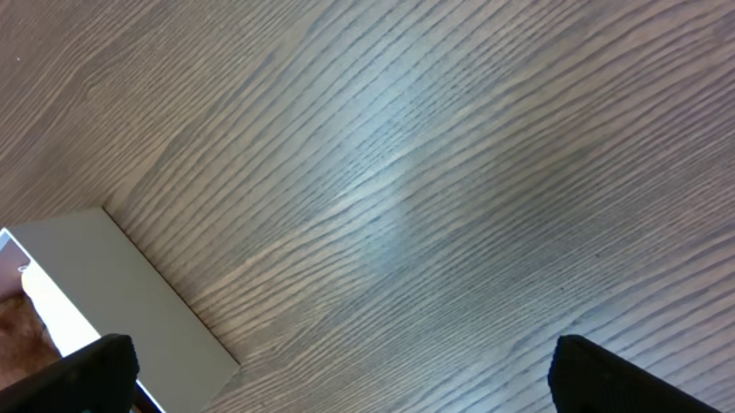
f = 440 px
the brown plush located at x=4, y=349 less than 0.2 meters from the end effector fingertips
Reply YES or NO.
NO.
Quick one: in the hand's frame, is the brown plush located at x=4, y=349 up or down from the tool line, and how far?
0.189 meters down.
